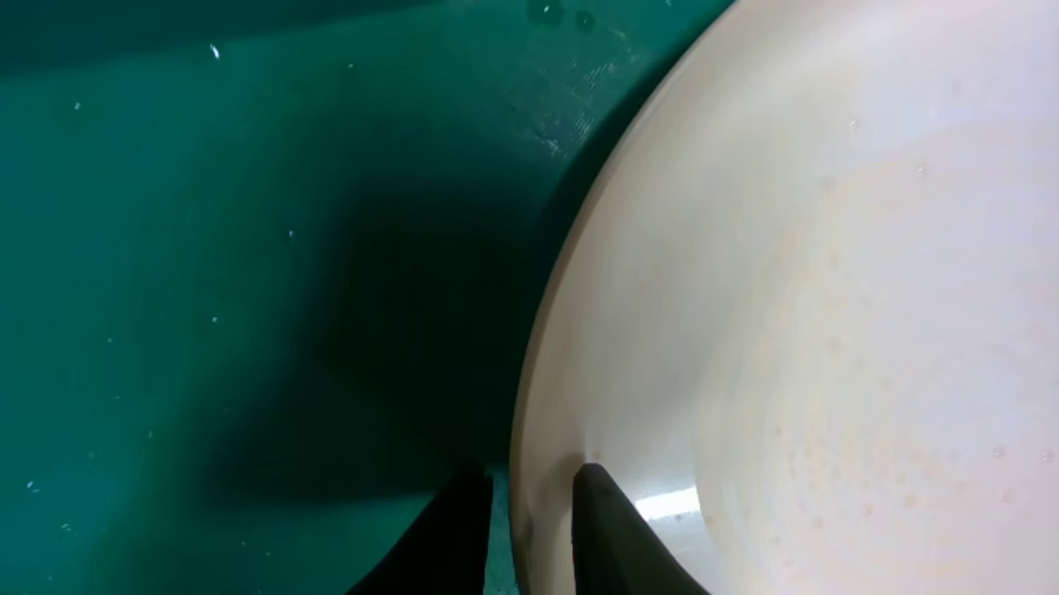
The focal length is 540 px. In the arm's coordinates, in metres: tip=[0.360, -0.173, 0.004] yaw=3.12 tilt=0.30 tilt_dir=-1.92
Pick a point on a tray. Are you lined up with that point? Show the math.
Tray: pixel (795, 298)
Going straight down, the gripper lands at: (525, 481)
Gap right in the picture ~ 0.050 m
Gap up in the picture ~ 0.033 m
Picture right, in the arm's axes = (cos(yaw), sin(yaw)) = (cos(3.12), sin(3.12)) = (-1.000, 0.022)
Picture up, in the arm's axes = (-sin(yaw), cos(yaw)) = (-0.022, -1.000)
Move = gap right * picture right + gap up * picture up = 0.050 * (-1.000, 0.022) + 0.033 * (-0.022, -1.000) = (-0.051, -0.032) m
New position = tip + move = (0.360, -0.173) + (-0.051, -0.032) = (0.309, -0.205) m
Length of the move = sqrt((-0.051)**2 + (-0.032)**2) = 0.060 m
Lined up (within 0.02 m)? 0.060 >= 0.02, so no
